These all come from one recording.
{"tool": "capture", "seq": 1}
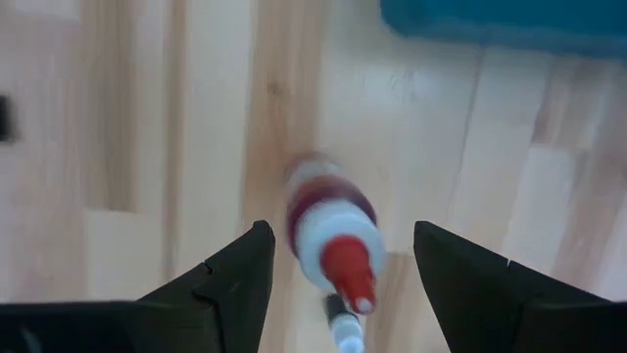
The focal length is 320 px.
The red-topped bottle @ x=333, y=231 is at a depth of 10cm.
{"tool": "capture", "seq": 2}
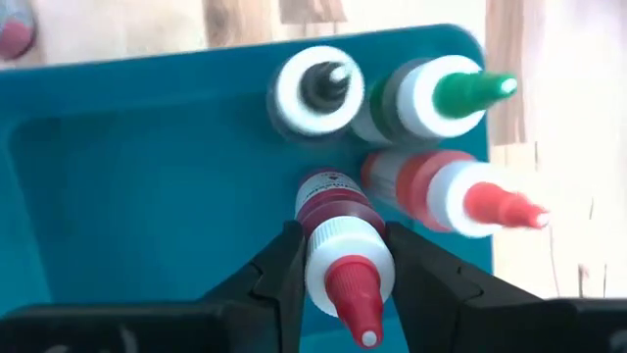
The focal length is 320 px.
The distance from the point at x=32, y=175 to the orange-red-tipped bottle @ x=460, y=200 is 22cm.
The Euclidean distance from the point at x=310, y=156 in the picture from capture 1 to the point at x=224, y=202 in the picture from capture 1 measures 6cm.
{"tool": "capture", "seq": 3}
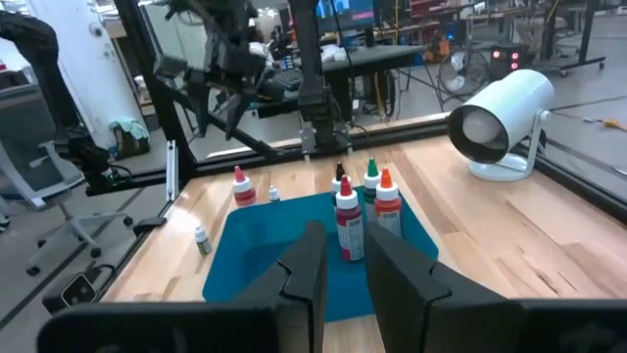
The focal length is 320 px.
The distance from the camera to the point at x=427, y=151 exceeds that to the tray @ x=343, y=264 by 29cm.
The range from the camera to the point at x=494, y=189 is 53cm.
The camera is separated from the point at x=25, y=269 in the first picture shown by 19cm.
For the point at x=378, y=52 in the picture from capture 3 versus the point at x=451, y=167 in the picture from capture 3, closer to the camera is the point at x=451, y=167 in the picture from capture 3.
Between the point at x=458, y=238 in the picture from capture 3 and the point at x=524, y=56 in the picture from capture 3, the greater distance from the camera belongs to the point at x=524, y=56 in the picture from capture 3.
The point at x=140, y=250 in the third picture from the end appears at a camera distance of 19cm.
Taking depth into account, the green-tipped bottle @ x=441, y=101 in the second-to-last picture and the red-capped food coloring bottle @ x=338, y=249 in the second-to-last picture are 6cm apart.
